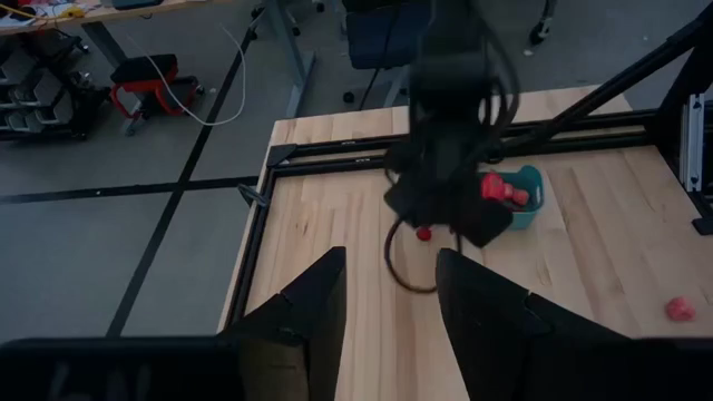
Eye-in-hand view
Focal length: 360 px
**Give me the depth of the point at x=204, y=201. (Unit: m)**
Around 2.018 m.

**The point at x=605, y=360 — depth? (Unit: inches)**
Around 1.7 in.

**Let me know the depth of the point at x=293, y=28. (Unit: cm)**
Around 315.0 cm.

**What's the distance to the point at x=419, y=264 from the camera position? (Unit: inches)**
Around 23.3 in.

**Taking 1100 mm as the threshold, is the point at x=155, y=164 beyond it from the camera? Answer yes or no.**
Yes.

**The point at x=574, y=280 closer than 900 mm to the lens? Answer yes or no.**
Yes.

